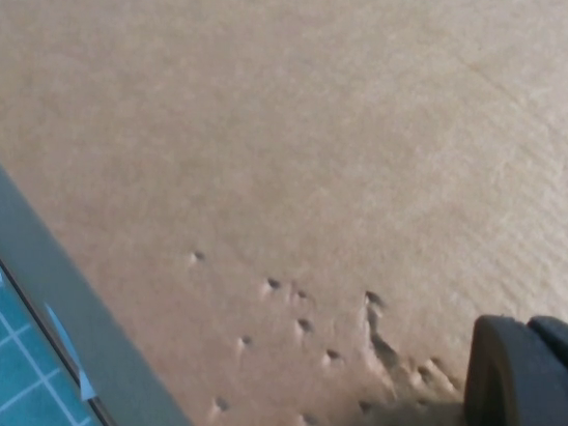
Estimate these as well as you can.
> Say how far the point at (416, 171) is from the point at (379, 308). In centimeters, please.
4.0
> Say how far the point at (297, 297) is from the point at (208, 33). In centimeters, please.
8.6
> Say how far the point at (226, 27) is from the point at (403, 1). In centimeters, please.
5.5
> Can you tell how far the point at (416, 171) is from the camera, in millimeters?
155
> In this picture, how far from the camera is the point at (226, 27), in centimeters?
18.1
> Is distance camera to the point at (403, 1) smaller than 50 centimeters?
yes
